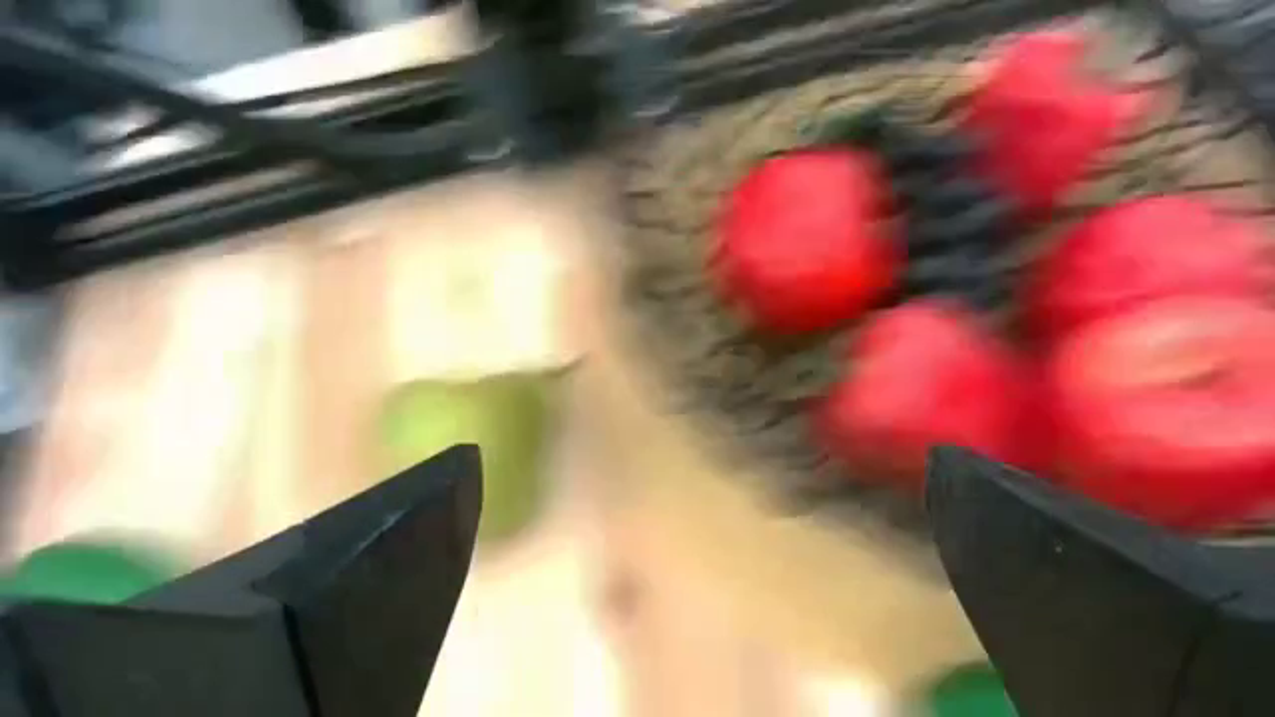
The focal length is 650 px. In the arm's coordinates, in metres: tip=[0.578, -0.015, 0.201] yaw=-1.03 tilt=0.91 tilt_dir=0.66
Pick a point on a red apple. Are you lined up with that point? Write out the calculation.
Red apple: at (1158, 247)
Spot straight below the gripper: (735, 638)
Offset right in the image ≈ 0.168 m
Offset up in the image ≈ 0.121 m
Image right, in the arm's axes = (cos(yaw), sin(yaw)) = (cos(-1.03), sin(-1.03)) = (0.515, -0.857)
Image up, in the arm's axes = (-sin(yaw), cos(yaw)) = (0.857, 0.515)
Move = offset right × image right + offset up × image up = 0.168 × (0.515, -0.857) + 0.121 × (0.857, 0.515) = (0.190, -0.082) m
New position = tip + move = (0.578, -0.015) + (0.190, -0.082) = (0.768, -0.097) m
Length of the move = √(0.190² + (-0.082)²) = 0.207 m
Lined up (within 0.02 m)? 0.207 ≥ 0.02, so no
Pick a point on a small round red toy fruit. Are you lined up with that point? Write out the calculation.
Small round red toy fruit: at (803, 265)
Spot straight below the gripper: (735, 638)
Offset right in the image ≈ 0.039 m
Offset up in the image ≈ 0.132 m
Image right, in the arm's axes = (cos(yaw), sin(yaw)) = (cos(-1.03), sin(-1.03)) = (0.515, -0.857)
Image up, in the arm's axes = (-sin(yaw), cos(yaw)) = (0.857, 0.515)
Move = offset right × image right + offset up × image up = 0.039 × (0.515, -0.857) + 0.132 × (0.857, 0.515) = (0.133, 0.035) m
New position = tip + move = (0.578, -0.015) + (0.133, 0.035) = (0.711, 0.020) m
Length of the move = √(0.133² + 0.035²) = 0.138 m
Lined up (within 0.02 m)? 0.138 ≥ 0.02, so no
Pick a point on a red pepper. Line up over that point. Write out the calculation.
Red pepper: at (1046, 116)
Spot straight below the gripper: (735, 638)
Offset right in the image ≈ 0.148 m
Offset up in the image ≈ 0.192 m
Image right, in the arm's axes = (cos(yaw), sin(yaw)) = (cos(-1.03), sin(-1.03)) = (0.515, -0.857)
Image up, in the arm's axes = (-sin(yaw), cos(yaw)) = (0.857, 0.515)
Move = offset right × image right + offset up × image up = 0.148 × (0.515, -0.857) + 0.192 × (0.857, 0.515) = (0.241, -0.028) m
New position = tip + move = (0.578, -0.015) + (0.241, -0.028) = (0.819, -0.043) m
Length of the move = √(0.241² + (-0.028)²) = 0.243 m
Lined up to begin with (within 0.02 m)? 0.243 ≥ 0.02, so no
